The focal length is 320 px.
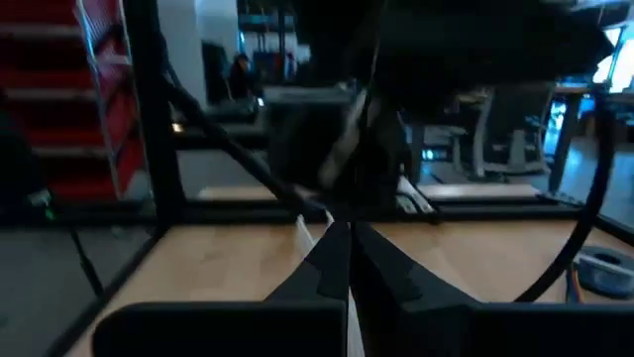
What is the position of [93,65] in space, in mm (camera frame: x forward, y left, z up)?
(1749, 1249, 626)

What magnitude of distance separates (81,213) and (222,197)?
231 millimetres

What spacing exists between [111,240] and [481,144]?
6.951 feet

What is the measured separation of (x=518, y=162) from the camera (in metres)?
2.08

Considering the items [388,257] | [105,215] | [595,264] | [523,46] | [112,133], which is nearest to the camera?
[388,257]

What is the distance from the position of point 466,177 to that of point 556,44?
88.62 inches

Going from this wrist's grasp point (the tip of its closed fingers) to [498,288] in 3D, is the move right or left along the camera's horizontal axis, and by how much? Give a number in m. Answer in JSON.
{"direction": "right", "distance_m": 0.210}

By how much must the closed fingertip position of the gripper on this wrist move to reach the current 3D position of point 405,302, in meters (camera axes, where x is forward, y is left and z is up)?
(-0.052, -0.005, -0.004)

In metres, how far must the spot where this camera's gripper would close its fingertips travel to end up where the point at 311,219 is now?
0.43

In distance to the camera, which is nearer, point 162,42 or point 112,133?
point 162,42

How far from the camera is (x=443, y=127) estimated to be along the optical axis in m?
2.43

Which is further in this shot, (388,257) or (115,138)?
(115,138)

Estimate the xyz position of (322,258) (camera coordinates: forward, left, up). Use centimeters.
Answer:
(7.6, -0.1, -1.9)

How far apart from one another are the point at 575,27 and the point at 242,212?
0.50m

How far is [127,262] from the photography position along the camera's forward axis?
0.43m

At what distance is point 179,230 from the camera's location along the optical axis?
20.45 inches

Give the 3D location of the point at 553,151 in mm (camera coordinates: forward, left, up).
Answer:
(2429, -1786, 217)

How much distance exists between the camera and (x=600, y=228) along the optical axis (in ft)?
1.74

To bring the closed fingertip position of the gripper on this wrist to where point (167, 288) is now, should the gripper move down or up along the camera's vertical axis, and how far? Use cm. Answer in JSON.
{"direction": "down", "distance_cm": 11.2}

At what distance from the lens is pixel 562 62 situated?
13.3 centimetres

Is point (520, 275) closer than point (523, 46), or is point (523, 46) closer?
point (523, 46)

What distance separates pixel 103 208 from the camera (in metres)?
0.55

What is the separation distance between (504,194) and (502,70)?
0.58 metres

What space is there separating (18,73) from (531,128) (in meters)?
3.04

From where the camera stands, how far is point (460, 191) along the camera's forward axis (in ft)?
2.18

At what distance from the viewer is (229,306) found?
0.116ft

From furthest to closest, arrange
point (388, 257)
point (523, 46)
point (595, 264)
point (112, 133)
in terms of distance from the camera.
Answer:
point (112, 133) > point (595, 264) > point (523, 46) > point (388, 257)
